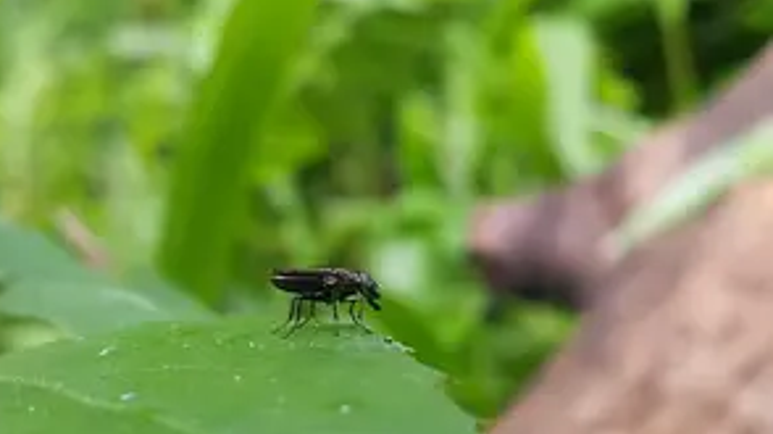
Verify: the black soldier fly at (x=327, y=293) has smaller depth from the camera than the broad green leaf at (x=282, y=35). Reply YES or NO.
YES.

How far away does pixel (x=274, y=17) sit from the point where this was shot? Report lengths in mm.
Around 414 mm.

Find the depth of pixel (x=750, y=214). Report lengths in mm.
Around 420 mm.

How far is pixel (x=627, y=419) from where the picture was taken? Report lengths in mm.
Around 377 mm.

Can you measure the black soldier fly at (x=327, y=293) to the broad green leaf at (x=282, y=35)? Report lengths in mm.
Around 148 mm.

